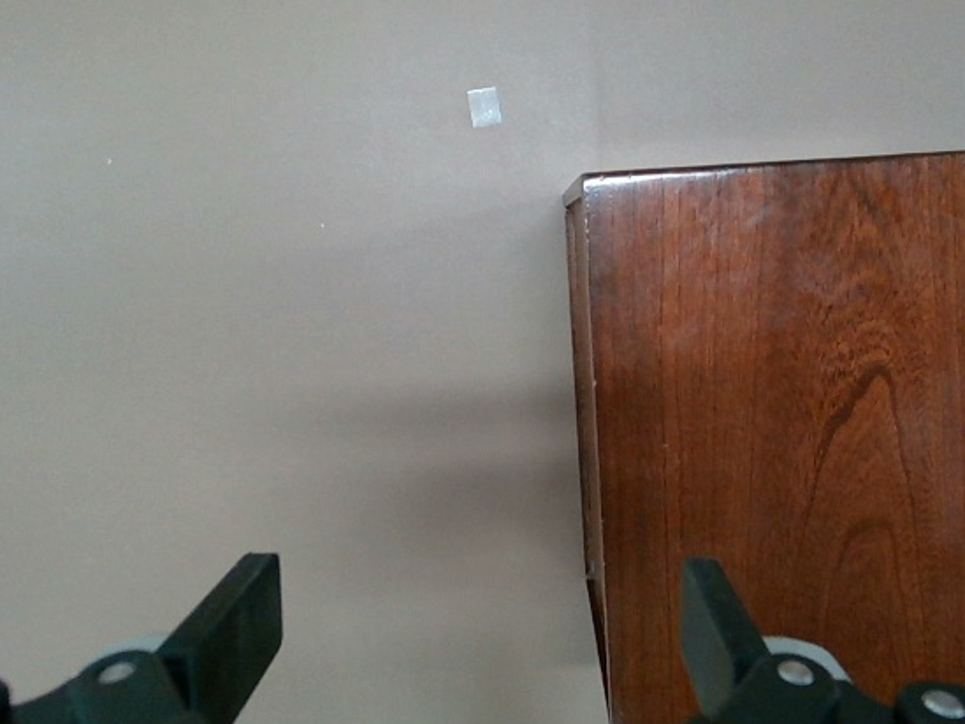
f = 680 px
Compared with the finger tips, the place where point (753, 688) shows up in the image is lower.
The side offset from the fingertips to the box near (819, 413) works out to 17cm right.
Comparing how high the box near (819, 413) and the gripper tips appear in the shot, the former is higher.
